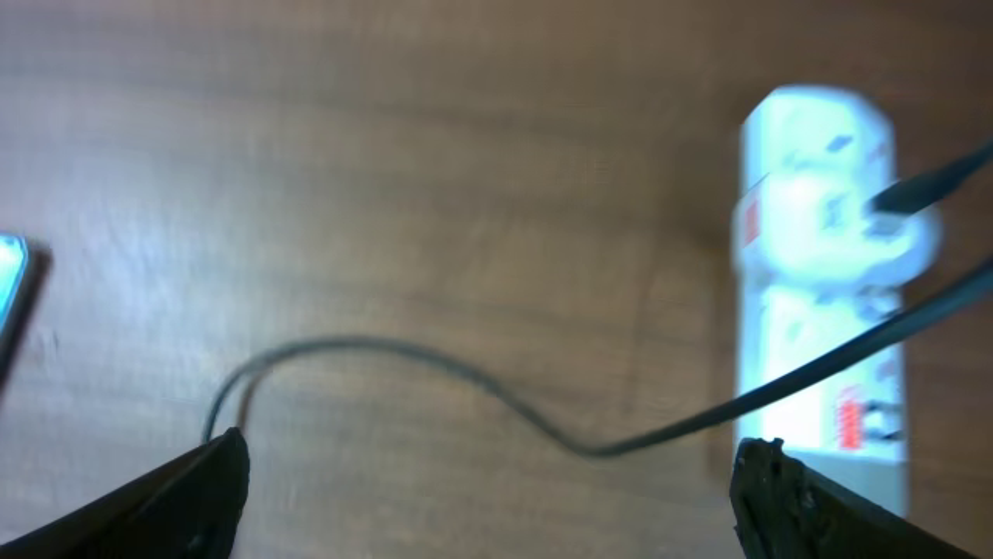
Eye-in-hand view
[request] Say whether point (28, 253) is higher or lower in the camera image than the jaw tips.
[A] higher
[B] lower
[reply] [A] higher
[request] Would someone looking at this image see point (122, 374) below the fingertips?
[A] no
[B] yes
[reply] [A] no
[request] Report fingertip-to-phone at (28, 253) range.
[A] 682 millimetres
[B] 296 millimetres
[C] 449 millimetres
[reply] [B] 296 millimetres
